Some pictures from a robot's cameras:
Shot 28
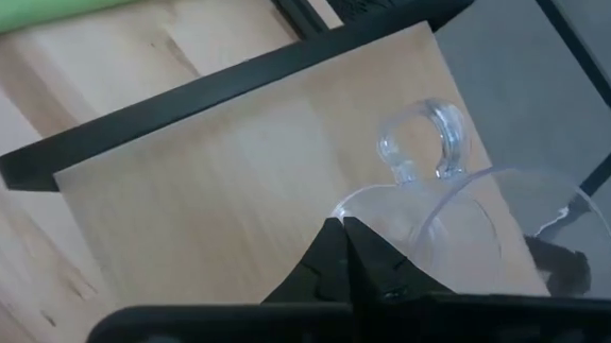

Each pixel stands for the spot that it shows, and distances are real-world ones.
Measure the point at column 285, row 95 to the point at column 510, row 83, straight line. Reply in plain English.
approx 154.6 centimeters
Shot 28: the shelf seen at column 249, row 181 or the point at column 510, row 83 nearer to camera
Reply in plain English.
The nearer one is the shelf seen at column 249, row 181.
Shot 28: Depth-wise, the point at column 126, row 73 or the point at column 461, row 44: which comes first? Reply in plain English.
Pretty sure it's the point at column 126, row 73.
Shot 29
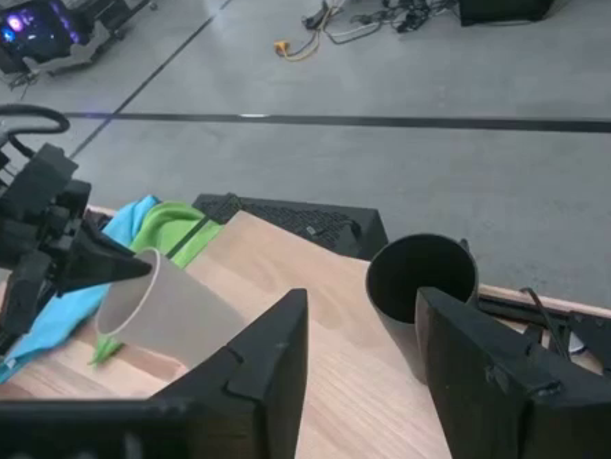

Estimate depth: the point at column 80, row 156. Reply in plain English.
It's about 330.4 centimeters away.
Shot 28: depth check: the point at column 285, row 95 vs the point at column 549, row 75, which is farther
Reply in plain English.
I think the point at column 549, row 75.
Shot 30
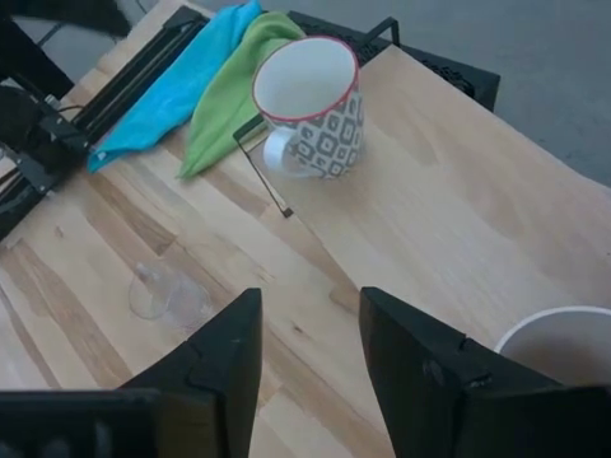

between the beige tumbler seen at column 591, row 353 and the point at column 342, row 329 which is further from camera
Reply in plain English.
The point at column 342, row 329 is more distant.
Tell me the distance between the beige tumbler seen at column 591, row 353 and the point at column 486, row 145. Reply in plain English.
Approximately 21.4 centimeters.
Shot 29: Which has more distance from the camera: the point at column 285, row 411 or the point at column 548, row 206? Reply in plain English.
Farther: the point at column 548, row 206
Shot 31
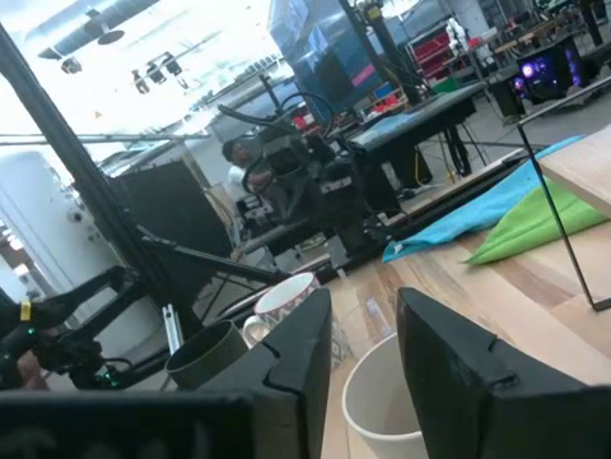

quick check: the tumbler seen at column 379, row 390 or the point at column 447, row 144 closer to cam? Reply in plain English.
Closer: the tumbler seen at column 379, row 390
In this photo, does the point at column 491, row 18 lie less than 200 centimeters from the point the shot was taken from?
no
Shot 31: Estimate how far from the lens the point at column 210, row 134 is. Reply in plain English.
I'd say 512.4 centimeters.
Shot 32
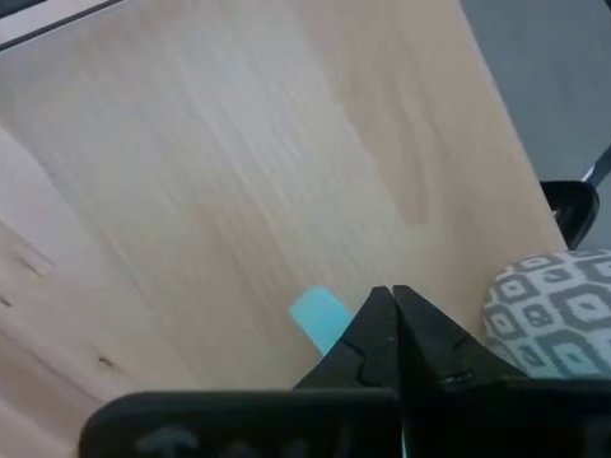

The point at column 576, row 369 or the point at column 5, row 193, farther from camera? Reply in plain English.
The point at column 5, row 193 sits farther back.
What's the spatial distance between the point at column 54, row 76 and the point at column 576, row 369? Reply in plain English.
About 22.3 centimeters.
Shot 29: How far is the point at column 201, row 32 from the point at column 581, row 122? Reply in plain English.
approx 336.8 centimeters
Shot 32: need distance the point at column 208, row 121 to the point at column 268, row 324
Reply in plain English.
The distance is about 9.0 centimeters.
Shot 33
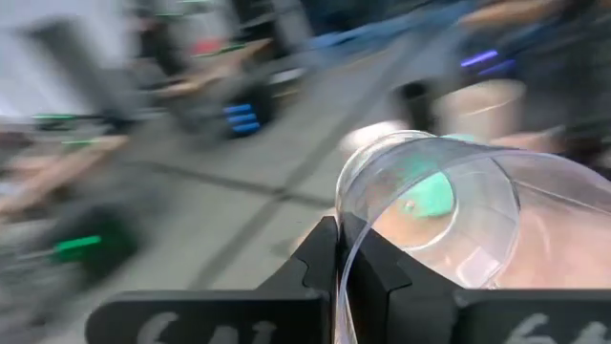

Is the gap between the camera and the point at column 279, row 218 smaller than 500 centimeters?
yes
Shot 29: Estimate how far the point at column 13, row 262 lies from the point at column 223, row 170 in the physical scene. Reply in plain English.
About 221.8 centimeters apart.
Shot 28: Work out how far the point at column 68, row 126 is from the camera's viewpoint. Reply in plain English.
Approximately 27.6 centimeters.
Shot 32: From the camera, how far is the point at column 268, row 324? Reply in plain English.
18.4 centimeters from the camera.
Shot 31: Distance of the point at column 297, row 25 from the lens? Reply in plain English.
127.6 centimeters, roughly.
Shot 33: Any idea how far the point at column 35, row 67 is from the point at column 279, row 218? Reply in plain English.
About 347.2 centimeters.
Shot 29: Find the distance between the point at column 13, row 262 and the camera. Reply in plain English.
That's 37.4 centimeters.
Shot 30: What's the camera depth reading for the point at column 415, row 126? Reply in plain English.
It's roughly 40.4 centimeters from the lens.
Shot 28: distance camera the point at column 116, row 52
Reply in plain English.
28.8 centimeters or so.
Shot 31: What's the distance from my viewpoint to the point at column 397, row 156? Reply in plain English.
I'd say 112.4 centimeters.
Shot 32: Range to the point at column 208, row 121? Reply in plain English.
17.3 centimeters or so.
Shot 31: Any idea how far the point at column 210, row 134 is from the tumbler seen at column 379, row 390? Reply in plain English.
I get 518.0 centimeters.
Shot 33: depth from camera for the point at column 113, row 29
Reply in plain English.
The depth is 365.4 centimeters.
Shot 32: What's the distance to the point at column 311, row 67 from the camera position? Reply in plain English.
The point at column 311, row 67 sits about 18.2 centimeters away.
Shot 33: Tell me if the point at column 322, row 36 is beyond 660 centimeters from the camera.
no
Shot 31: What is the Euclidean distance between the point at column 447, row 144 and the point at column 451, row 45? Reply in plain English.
432.7 centimeters or so.
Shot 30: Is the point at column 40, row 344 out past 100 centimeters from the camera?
no
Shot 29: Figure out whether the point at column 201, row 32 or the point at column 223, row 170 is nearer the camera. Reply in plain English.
Looks like the point at column 223, row 170.
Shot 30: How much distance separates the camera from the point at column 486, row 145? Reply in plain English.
I'd estimate 37.8 centimeters.
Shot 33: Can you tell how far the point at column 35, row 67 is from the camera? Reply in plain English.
Roughly 345.1 centimeters from the viewpoint.
